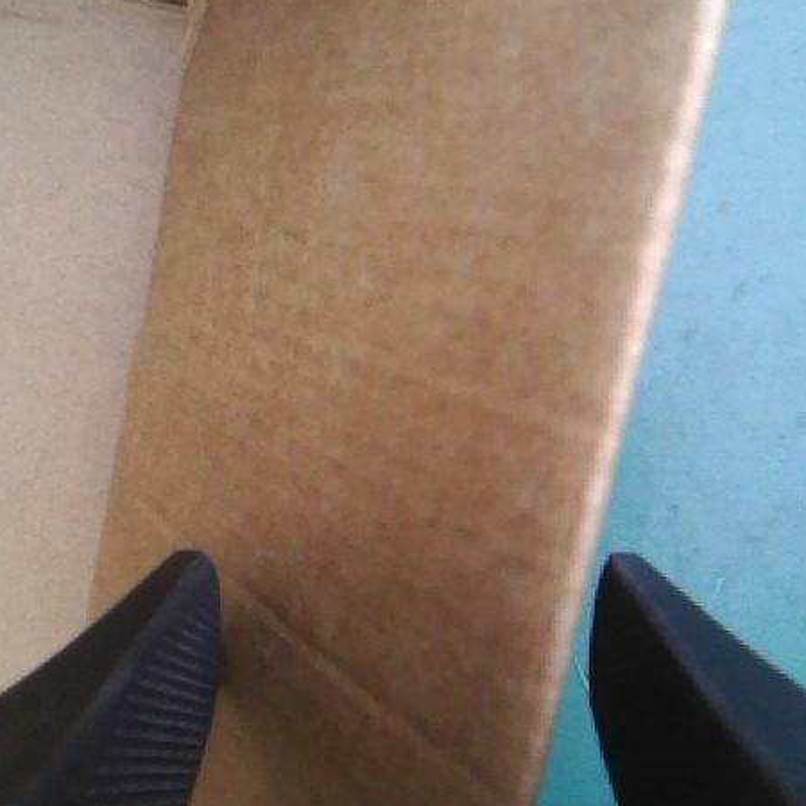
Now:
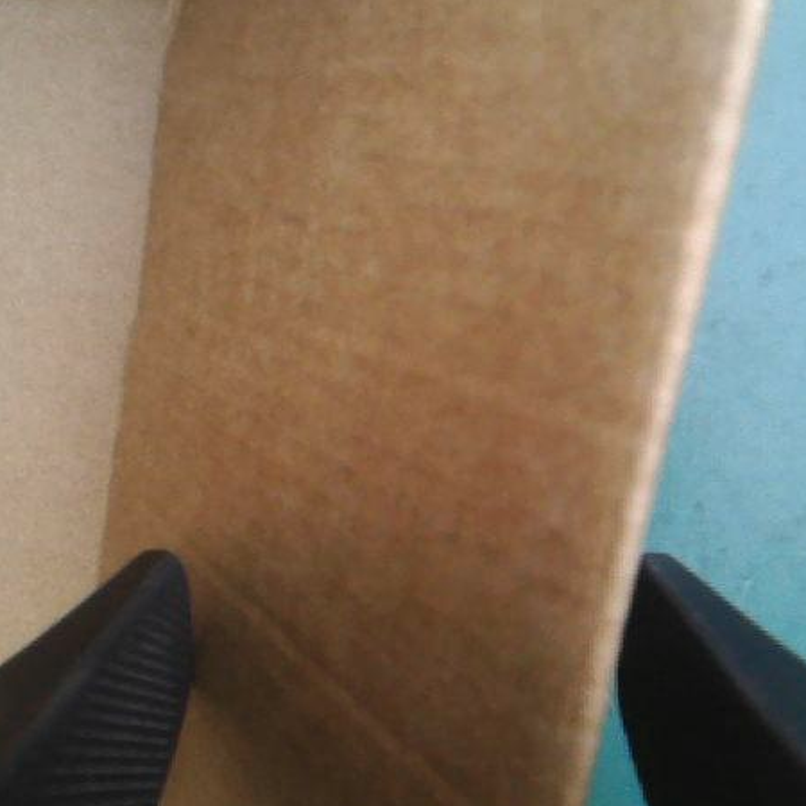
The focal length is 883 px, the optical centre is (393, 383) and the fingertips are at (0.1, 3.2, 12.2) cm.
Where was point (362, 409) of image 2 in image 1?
[353, 409]
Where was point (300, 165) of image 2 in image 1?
[301, 185]
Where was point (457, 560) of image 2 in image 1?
[437, 541]
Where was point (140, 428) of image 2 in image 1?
[142, 432]
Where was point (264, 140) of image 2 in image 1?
[268, 162]
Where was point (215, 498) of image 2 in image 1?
[214, 494]
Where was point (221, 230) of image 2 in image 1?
[226, 244]
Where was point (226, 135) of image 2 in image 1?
[234, 156]
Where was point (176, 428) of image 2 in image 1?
[177, 431]
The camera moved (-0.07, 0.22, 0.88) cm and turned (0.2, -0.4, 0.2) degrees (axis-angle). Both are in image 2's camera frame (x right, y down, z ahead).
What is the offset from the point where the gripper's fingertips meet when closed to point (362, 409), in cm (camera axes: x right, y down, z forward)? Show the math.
Same point in image 1: (353, 409)
Lens distortion: small, but the shift is too small to rely on once the turn is undone
Depth: about 10.3 cm
Right of the camera = (x - centre x) * depth / focal length = (362 - 393) * 10.3 / 883 = -0.4 cm
Down from the camera = (y - centre y) * depth / focal length = (409 - 383) * 10.3 / 883 = 0.3 cm
From the fingertips = (right, down, depth) - fingertips = (-0.4, 0.3, 10.3) - (0.1, 3.2, 12.2) = (-0.5, -2.9, -1.9) cm
Is that point where the fingertips would close? no
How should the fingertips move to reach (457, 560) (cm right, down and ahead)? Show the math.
Same point in image 1: (437, 541)
Lens distortion: too large to triangulate
Depth: about 8.9 cm
Right of the camera = (x - centre x) * depth / focal length = (457 - 393) * 8.9 / 883 = 0.6 cm
Down from the camera = (y - centre y) * depth / focal length = (560 - 383) * 8.9 / 883 = 1.8 cm
From the fingertips = (right, down, depth) - fingertips = (0.6, 1.8, 8.9) - (0.1, 3.2, 12.2) = (0.5, -1.4, -3.3) cm
Is that point where the fingertips would close? no
